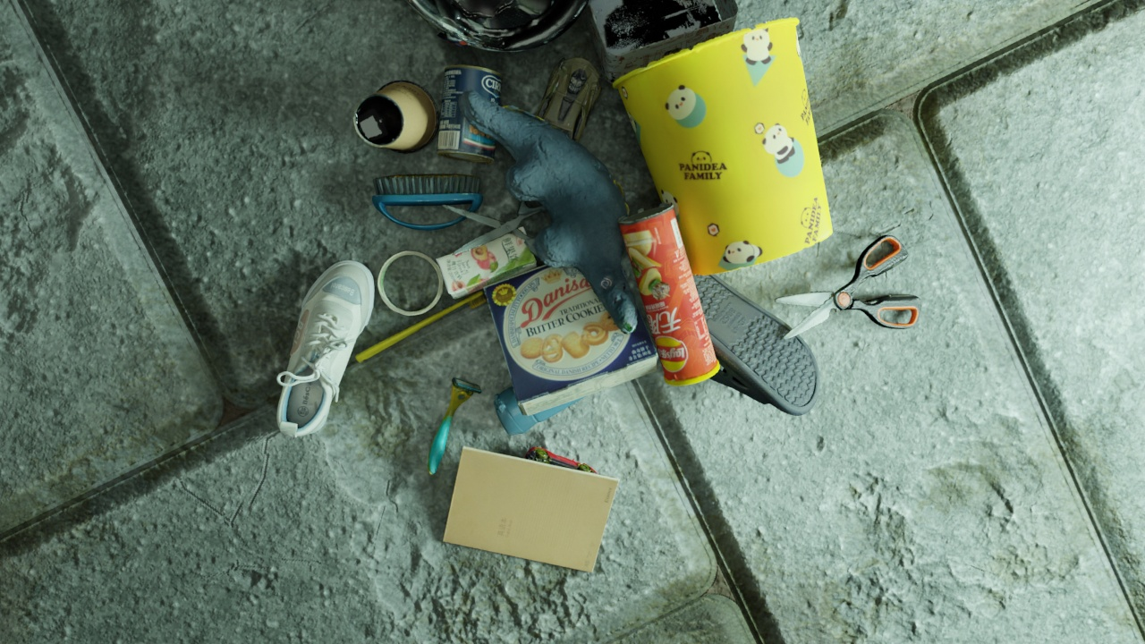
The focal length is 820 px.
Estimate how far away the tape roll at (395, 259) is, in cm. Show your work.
Edge pixels: (376, 283), (443, 283)
Physical span across the line of sight ≈ 9.0 cm
Span in the image = 443 - 376 = 67 px
Distance from the camera = focal length × physical span / span in the image = 820 × 9.0 / 67 = 110.1 cm
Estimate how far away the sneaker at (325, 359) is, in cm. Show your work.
Edge pixels: (357, 261), (283, 434)
Physical span across the line of sight ≈ 24.2 cm
Span in the image = √((357 - 283)² + (434 - 261)²) = 188 px
Distance from the camera = focal length × physical span / span in the image = 820 × 24.2 / 188 = 105.6 cm
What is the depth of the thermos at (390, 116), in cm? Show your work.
Edge pixels: (352, 118), (437, 118)
Physical span across the line of sight ≈ 10.6 cm
Span in the image = 437 - 352 = 85 px
Distance from the camera = focal length × physical span / span in the image = 820 × 10.6 / 85 = 102.3 cm
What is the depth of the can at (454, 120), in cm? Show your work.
Edge pixels: (473, 66), (464, 159)
Physical span across the line of sight ≈ 12.1 cm
Span in the image = √((473 - 464)² + (159 - 66)²) = 93 px
Distance from the camera = focal length × physical span / span in the image = 820 × 12.1 / 93 = 106.7 cm
